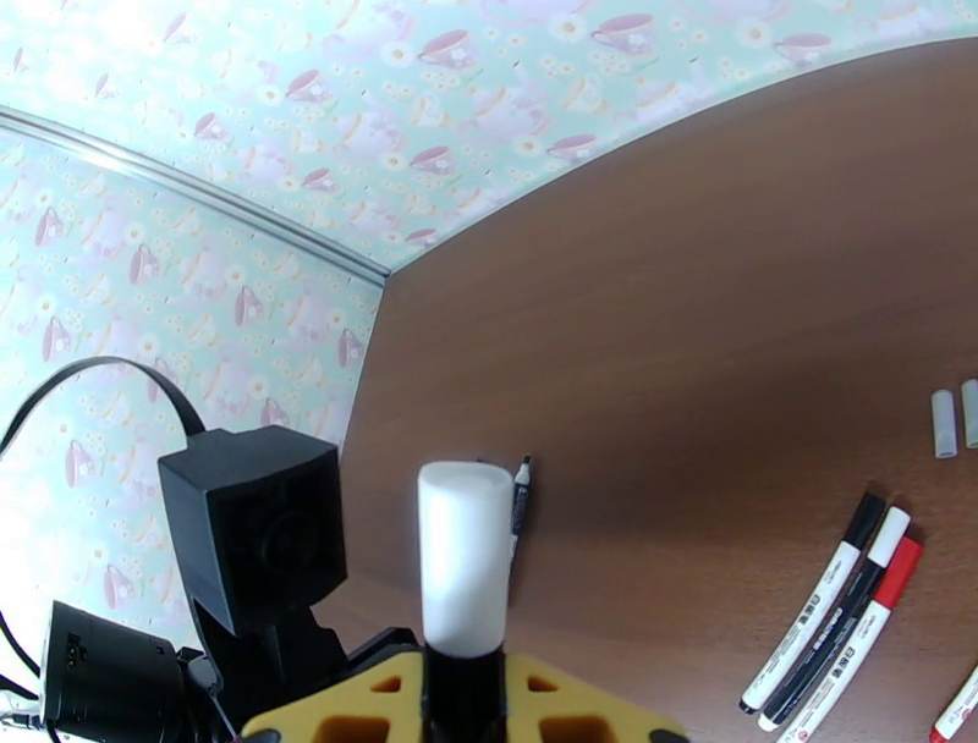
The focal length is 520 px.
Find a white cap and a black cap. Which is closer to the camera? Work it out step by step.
White cap: pixel (463, 496), depth ~ 8.0 cm
Black cap: pixel (871, 508), depth ~ 21.1 cm
Depths: 8.0 < 21.1
Answer: white cap
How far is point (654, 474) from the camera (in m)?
0.352
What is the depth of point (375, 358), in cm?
78.8
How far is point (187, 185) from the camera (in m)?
0.675
